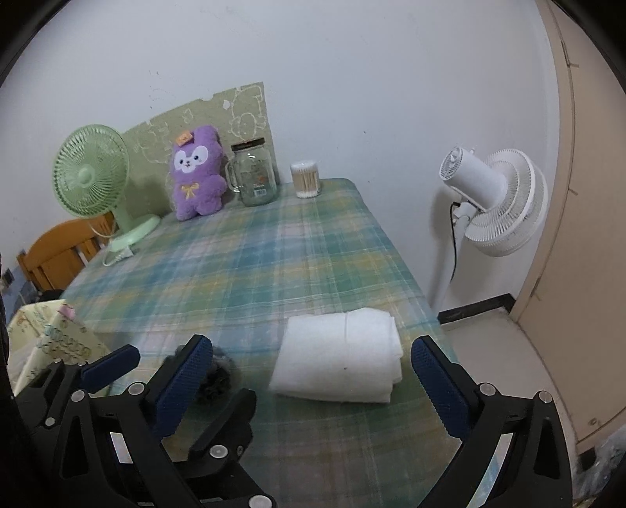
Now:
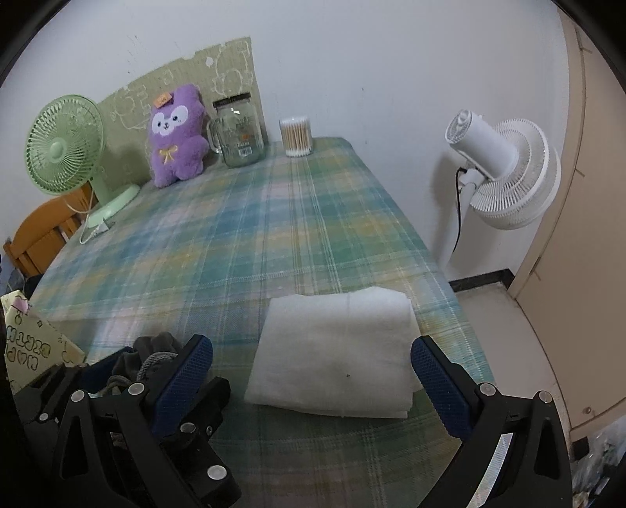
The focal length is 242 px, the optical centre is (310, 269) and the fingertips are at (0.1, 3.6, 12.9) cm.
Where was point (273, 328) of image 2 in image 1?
[291, 338]
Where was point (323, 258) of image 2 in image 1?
[329, 288]
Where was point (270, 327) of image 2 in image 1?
[288, 339]
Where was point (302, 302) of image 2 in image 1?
[312, 320]
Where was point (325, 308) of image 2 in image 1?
[330, 324]
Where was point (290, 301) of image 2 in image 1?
[303, 319]
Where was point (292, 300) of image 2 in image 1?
[305, 318]
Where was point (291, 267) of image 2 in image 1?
[303, 294]
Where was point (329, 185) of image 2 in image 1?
[334, 226]
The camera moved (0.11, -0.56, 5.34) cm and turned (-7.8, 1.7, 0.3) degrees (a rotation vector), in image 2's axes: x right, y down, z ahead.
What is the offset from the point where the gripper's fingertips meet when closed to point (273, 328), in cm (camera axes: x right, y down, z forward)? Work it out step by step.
In image 1: (291, 338)
Lens distortion: small
Corrected for the turn = (291, 338) rotated by (7.8, -1.7, -0.3) degrees = (285, 304)
Shift in y = 304 - 328 = -24 px
Pixels from centre = 304 - 269 = 35 px
Depth = (focal length * move down - pixels from centre * move ahead) / shift = (242 * (-0.56) - 35 * 5.34) / (-24) = (-135.52 - 186.9) / (-24) = -322.42 / (-24) = 13.4 cm
Right of the camera ~ -2.2 cm
Down from the camera ~ 3.4 cm
Offset = (right, down, depth) - fingertips = (-2.2, 3.4, 13.4) - (0.1, 3.6, 12.9) = (-2.3, -0.2, 0.5) cm
Between the fingers? maybe
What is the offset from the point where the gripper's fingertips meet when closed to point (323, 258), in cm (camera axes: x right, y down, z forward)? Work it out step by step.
In image 1: (329, 288)
Lens distortion: small
Corrected for the turn = (329, 288) rotated by (7.8, -1.7, -0.3) degrees = (322, 255)
Shift in y = 255 - 258 = -3 px, too small to triangulate
Depth by eye ~ 20.6 cm
Right of the camera = (x - centre x) * depth / focal length = (323 - 310) * 20.6 / 242 = 1.1 cm
Down from the camera = (y - centre y) * depth / focal length = (258 - 269) * 20.6 / 242 = -0.9 cm
Offset = (right, down, depth) - fingertips = (1.1, -0.9, 20.6) - (0.1, 3.6, 12.9) = (1.0, -4.5, 7.7) cm
Between the fingers? no
